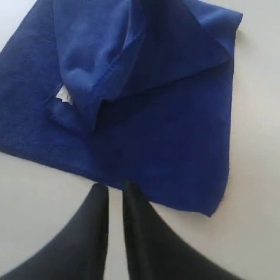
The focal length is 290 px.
does the gripper need to shift right to line up with the small white tag at (x=63, y=95)
Answer in JSON. Answer: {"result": false}
If I'm looking through this camera, how far away is the small white tag at (x=63, y=95), in centimetres? A rough figure will do. Answer in JSON. Answer: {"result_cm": 32}
